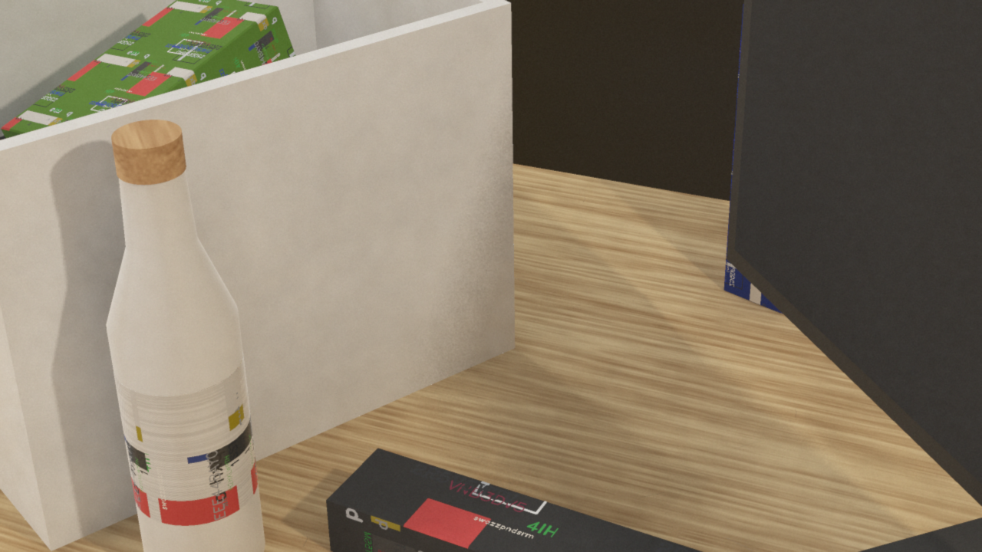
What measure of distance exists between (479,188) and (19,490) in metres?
0.29

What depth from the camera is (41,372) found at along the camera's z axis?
74.0cm

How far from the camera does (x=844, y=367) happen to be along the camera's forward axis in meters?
0.78

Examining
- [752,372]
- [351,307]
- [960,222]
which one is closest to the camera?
[960,222]

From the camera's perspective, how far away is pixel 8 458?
2.608ft

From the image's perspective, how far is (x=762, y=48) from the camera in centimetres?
79.0

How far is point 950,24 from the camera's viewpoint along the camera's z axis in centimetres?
63.7

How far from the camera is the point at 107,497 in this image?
794mm

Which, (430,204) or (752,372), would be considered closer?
(430,204)

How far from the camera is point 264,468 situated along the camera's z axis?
84.3cm

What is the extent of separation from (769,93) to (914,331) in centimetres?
15.4

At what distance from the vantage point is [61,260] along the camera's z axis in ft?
2.37

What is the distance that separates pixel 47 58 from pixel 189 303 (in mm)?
267

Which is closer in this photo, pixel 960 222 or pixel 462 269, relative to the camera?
pixel 960 222

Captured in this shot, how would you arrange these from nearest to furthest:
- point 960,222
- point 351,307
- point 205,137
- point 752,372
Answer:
1. point 960,222
2. point 205,137
3. point 351,307
4. point 752,372

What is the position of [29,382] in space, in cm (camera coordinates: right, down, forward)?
(-22.0, 5.1, 73.9)

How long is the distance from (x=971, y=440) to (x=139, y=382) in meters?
0.37

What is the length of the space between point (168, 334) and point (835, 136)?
1.066 ft

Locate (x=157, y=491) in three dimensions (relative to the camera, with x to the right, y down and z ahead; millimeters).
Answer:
(-157, 102, 731)

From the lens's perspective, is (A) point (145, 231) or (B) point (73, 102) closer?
(A) point (145, 231)

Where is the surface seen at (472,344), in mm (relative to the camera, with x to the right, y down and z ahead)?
(-11, 41, 918)

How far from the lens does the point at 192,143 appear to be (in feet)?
2.44

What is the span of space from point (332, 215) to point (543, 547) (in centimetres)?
21.0
